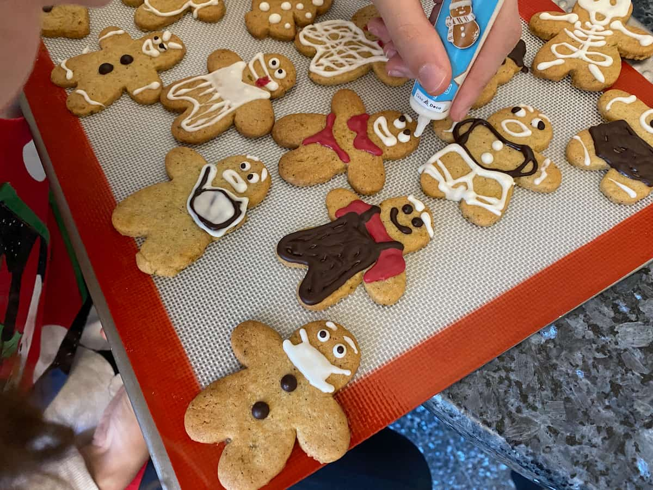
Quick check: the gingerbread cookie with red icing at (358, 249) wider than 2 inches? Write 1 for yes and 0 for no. 1
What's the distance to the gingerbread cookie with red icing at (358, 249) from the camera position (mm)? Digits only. 367
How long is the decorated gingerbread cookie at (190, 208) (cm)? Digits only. 8.8
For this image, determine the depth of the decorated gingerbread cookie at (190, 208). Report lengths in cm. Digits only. 37.3
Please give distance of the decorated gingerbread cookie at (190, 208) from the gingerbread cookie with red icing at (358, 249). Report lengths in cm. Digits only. 9.7
